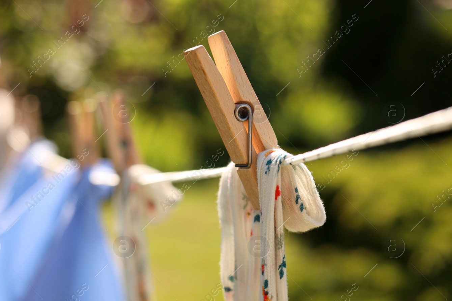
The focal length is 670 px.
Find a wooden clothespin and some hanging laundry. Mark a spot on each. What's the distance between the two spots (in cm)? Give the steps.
Wooden clothespin: at (231, 108), depth ≈ 25.9 cm
Hanging laundry: at (1, 199), depth ≈ 55.5 cm
Gap across the image ≈ 17.9 cm
Depth gap = 55.5 − 25.9 = 29.6 cm
Total distance = √(gap across the image² + depth gap²) = √(17.9² + 29.6²) = 34.6 cm
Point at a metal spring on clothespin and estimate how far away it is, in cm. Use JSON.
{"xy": [242, 117], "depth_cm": 26.4}
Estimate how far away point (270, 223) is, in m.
0.259
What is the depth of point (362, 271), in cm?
78.3
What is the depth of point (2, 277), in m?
0.472
